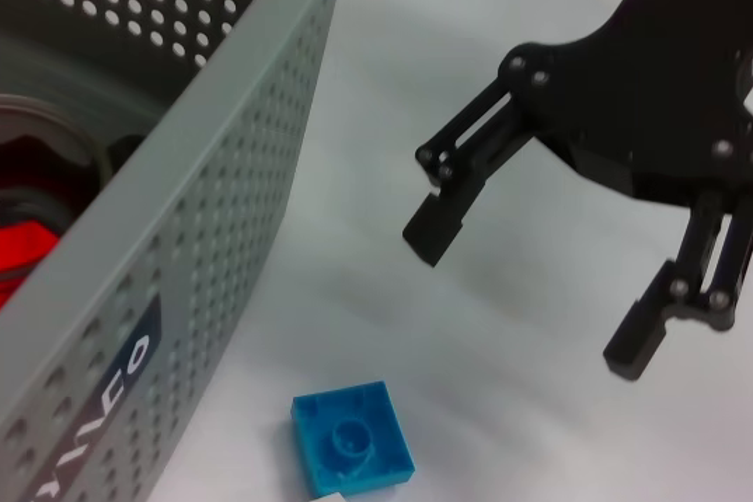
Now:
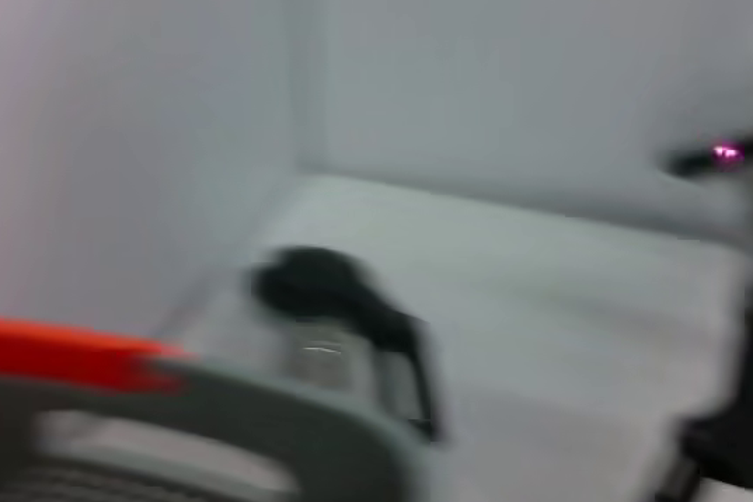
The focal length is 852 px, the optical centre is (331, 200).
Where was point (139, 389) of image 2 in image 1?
out of view
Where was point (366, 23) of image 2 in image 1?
out of view
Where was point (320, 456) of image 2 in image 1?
out of view
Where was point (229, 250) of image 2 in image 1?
out of view
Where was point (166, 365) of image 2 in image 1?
out of view
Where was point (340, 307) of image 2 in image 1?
out of view
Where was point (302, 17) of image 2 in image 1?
out of view
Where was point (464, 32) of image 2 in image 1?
out of view
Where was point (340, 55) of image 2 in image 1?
out of view
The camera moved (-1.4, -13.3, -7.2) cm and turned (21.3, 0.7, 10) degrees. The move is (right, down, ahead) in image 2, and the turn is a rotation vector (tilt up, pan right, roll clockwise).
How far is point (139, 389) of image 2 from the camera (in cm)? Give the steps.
Match in image 1: out of view, so can't triangulate
Estimated depth ≈ 35.3 cm
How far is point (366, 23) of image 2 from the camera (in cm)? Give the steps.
Match in image 1: out of view, so can't triangulate
Estimated depth ≈ 86.2 cm
